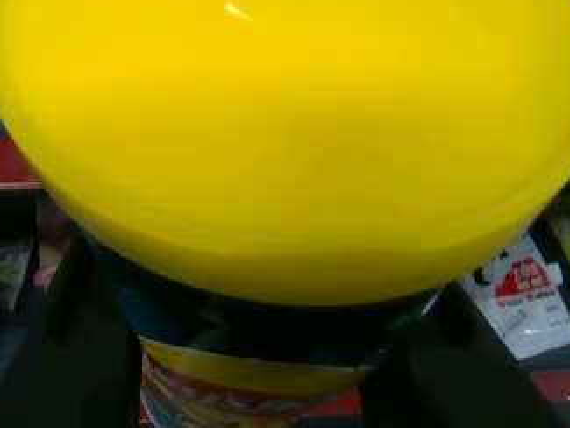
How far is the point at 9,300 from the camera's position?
28.93 inches

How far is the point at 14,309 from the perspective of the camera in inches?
28.92

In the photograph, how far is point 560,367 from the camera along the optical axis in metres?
0.791

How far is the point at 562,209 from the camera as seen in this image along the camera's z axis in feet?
3.100

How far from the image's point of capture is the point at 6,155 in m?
0.382

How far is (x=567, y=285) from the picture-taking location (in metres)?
0.881
